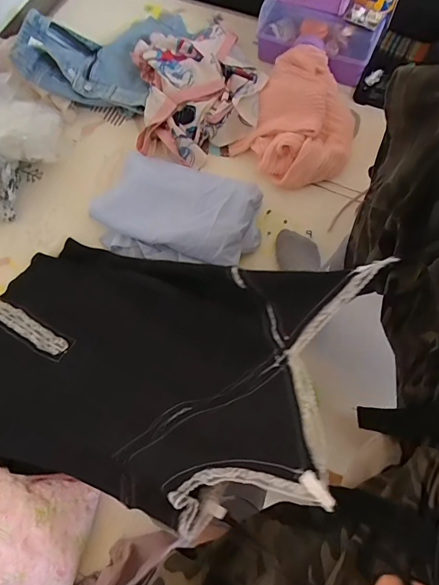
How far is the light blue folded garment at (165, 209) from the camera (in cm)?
76.0
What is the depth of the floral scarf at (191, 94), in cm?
91.3
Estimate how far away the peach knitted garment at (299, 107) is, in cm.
84.6
